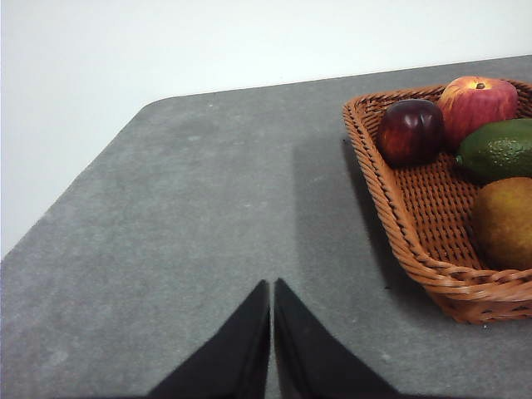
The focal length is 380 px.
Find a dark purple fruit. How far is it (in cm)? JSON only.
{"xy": [411, 131], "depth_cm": 34.6}
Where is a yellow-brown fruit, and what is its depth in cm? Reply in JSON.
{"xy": [504, 222], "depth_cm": 23.6}
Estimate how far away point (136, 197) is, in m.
0.419
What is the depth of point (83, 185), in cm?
45.8
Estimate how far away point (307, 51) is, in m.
0.675
